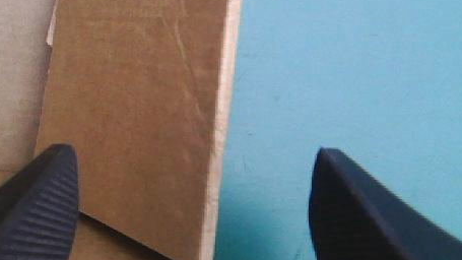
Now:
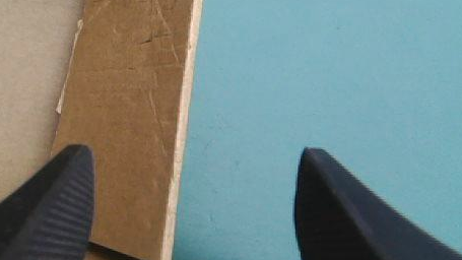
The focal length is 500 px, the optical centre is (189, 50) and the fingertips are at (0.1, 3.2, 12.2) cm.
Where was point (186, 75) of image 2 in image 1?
[232, 1]
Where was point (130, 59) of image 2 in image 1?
out of view
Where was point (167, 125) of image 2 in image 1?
[202, 75]
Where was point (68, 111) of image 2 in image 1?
[61, 43]
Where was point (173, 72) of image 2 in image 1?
out of view
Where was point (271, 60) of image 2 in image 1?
out of view
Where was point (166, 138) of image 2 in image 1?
[203, 95]
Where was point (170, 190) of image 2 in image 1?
[209, 170]
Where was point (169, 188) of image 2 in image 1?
[208, 167]
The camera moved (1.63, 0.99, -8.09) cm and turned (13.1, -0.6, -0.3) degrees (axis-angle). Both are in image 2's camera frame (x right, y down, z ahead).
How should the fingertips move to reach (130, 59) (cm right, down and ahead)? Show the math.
Match in image 1: out of view, so can't triangulate
Depth ≈ 25.4 cm
Right of the camera = (x − centre x) × depth ÷ focal length = (130 − 189) × 25.4 ÷ 500 = -3.0 cm
Down from the camera = (y − centre y) × depth ÷ focal length = (59 − 50) × 25.4 ÷ 500 = 0.5 cm
Offset = (right, down, depth) − fingertips = (-3.0, 0.5, 25.4) − (0.1, 3.2, 12.2) = (-3.1, -2.7, 13.2) cm
Would closing now pinch that exact spot? no
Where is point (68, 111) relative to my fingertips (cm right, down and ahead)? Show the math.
Match in image 1: (61, 43)
Lens distortion: small
Corrected for the turn = (61, 43) rotated by (-13.1, 0.6, 0.3) degrees = (63, 158)
Shift in y = 158 − 111 = 47 px
Pixels from centre = 158 − 50 = 108 px
Depth = (focal length × move down − pixels from centre × move ahead) ÷ shift = (500 × 0.99 − 108 × (-8.09)) ÷ 47 = (495 − (-873.72)) ÷ 47 = 1368.72 ÷ 47 = 29.1 cm
Right of the camera = (x − centre x) × depth ÷ focal length = (68 − 189) × 29.1 ÷ 500 = -7.0 cm
Down from the camera = (y − centre y) × depth ÷ focal length = (111 − 50) × 29.1 ÷ 500 = 3.6 cm
Offset = (right, down, depth) − fingertips = (-7.0, 3.6, 29.1) − (0.1, 3.2, 12.2) = (-7.1, 0.4, 16.9) cm
Would closing now pinch that exact spot? no
